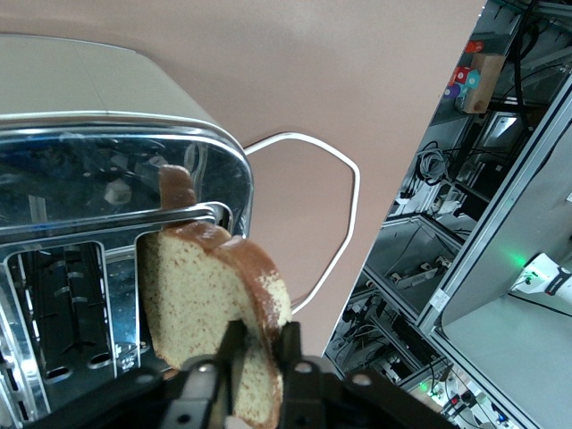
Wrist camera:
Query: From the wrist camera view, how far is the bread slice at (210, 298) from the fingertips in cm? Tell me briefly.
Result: The gap between the jaw tips and the bread slice at (210, 298) is about 3.4 centimeters.
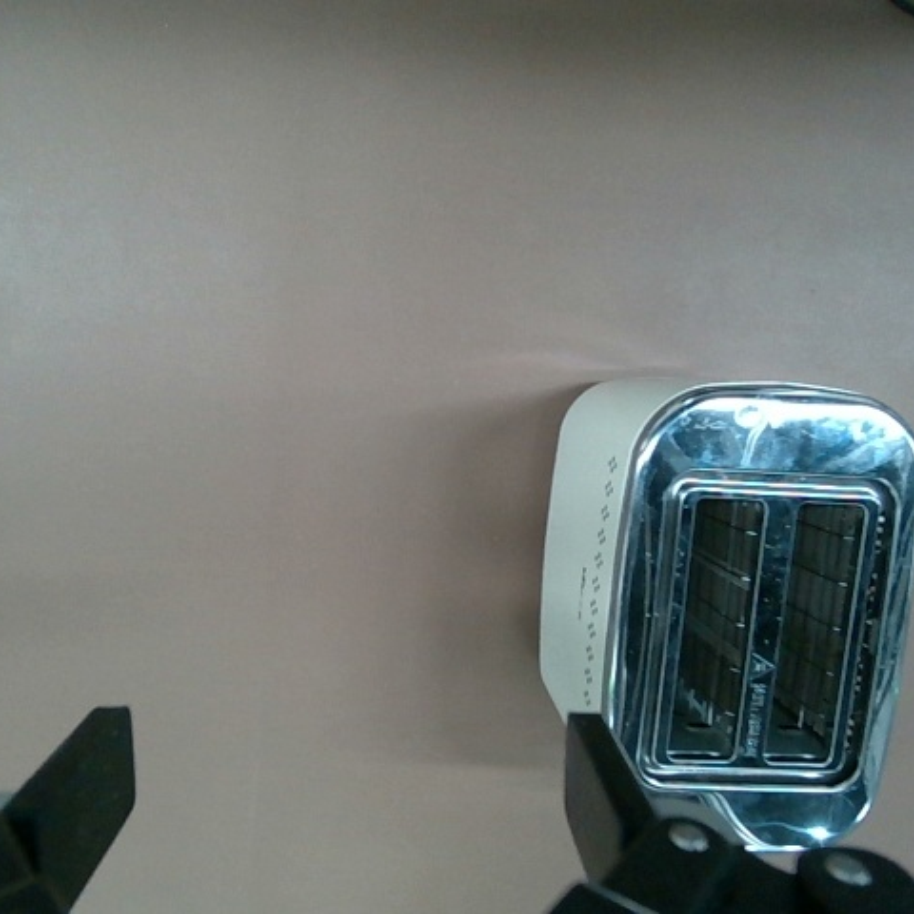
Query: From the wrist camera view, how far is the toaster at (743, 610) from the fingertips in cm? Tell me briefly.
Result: The gap between the jaw tips and the toaster at (743, 610) is about 28.9 centimeters.
